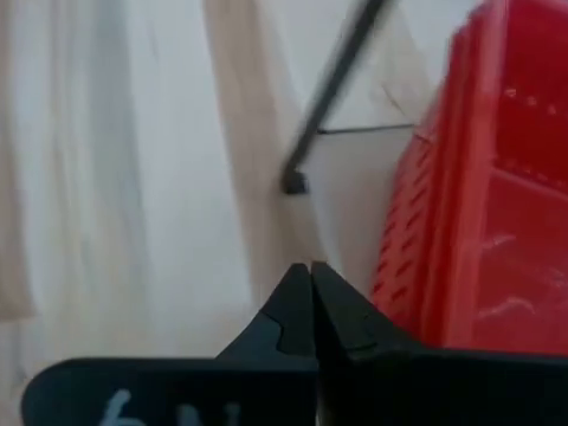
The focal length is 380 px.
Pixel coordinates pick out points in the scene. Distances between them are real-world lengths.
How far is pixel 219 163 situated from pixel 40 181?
0.268 feet

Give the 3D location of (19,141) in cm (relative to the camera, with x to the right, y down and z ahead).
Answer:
(-12.3, -3.3, 17.2)

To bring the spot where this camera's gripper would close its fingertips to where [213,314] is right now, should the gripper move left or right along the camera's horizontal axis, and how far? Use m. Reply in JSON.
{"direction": "left", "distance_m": 0.036}

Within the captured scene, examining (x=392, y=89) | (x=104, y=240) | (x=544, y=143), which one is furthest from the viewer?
(x=392, y=89)

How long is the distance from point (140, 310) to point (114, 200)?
0.169 feet

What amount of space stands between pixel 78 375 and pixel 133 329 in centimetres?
13.5

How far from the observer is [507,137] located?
194mm

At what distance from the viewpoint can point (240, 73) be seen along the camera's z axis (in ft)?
0.682

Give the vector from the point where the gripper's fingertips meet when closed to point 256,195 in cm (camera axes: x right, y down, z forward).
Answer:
(-1.9, -2.7, 7.8)

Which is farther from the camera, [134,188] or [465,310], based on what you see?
[134,188]

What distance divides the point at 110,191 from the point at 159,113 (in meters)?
0.047

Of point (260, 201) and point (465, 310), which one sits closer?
point (465, 310)

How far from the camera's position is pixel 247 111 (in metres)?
0.201

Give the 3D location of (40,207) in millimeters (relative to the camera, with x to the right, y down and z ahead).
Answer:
(-108, -2, 165)

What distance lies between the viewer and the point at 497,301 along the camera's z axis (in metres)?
0.186

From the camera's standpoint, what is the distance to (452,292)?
0.331ft

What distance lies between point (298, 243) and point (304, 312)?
10.9 cm

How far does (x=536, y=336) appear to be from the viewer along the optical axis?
0.607ft

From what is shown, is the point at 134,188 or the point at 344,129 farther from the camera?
the point at 344,129

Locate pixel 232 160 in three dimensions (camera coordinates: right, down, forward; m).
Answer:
(-0.026, -0.026, 0.191)

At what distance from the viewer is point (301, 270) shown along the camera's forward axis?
0.325ft

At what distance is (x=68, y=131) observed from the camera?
0.178 metres

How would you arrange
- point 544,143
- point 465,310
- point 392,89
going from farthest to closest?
point 392,89, point 544,143, point 465,310

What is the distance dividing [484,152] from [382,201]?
3.28 inches

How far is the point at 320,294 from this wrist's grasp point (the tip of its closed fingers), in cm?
2.6

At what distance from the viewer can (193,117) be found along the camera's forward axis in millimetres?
194

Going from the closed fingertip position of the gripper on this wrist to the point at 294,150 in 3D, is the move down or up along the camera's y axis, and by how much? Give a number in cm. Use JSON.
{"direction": "up", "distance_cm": 4.6}
